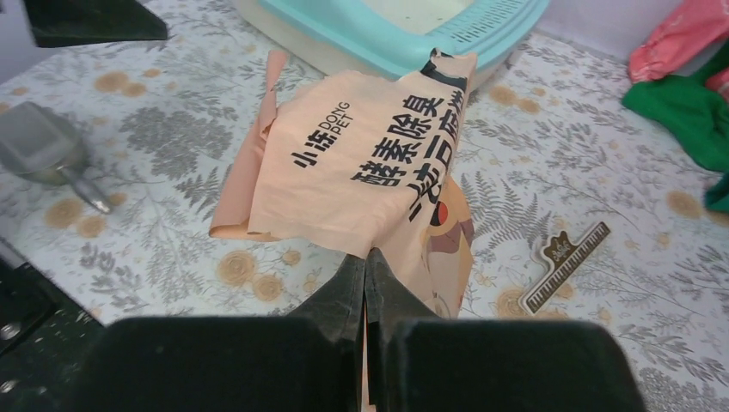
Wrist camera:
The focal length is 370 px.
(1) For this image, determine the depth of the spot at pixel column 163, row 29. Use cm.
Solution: ~26.6 centimeters
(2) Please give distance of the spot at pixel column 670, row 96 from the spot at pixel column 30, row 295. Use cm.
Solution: ~79.6 centimeters
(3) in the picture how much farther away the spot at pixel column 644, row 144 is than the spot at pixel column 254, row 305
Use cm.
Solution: ~12.9 centimeters
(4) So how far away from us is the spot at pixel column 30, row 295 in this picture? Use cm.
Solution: ~35.6 centimeters
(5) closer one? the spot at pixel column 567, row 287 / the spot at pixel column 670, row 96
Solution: the spot at pixel column 567, row 287
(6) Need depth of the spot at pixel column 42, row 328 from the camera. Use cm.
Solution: ~34.8 centimeters
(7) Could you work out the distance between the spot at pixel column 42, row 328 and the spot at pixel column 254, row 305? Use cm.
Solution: ~19.7 centimeters
